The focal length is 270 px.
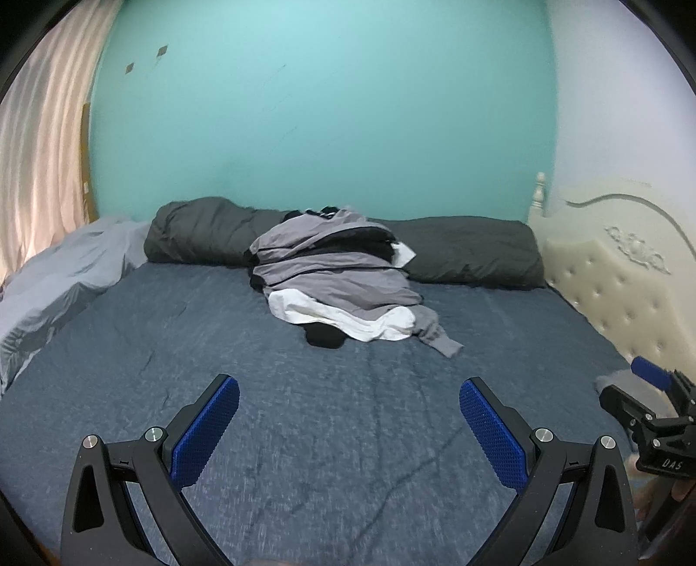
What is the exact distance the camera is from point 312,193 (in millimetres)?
1212

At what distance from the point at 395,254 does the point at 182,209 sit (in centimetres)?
93.3

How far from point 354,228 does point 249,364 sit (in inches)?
19.63

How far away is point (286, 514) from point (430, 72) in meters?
1.612

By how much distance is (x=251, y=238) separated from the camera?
0.978 m

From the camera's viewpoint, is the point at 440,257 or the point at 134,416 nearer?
the point at 134,416

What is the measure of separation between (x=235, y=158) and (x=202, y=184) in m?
0.229

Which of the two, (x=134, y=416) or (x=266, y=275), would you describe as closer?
(x=134, y=416)

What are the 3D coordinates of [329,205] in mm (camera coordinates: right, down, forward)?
(-92, -429, 1238)

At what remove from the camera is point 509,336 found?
75.4 centimetres

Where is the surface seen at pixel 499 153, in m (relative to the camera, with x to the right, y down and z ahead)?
(0.780, -0.726, 1.083)

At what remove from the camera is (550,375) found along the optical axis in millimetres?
581

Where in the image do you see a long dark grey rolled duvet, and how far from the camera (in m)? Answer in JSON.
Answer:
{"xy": [470, 253], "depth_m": 1.020}

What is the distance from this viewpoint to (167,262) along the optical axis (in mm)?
973

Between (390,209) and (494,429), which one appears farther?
(390,209)

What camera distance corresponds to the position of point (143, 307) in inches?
27.39

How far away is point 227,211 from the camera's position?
1.068 m

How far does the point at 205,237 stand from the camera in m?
0.933

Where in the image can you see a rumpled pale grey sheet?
(65, 279)
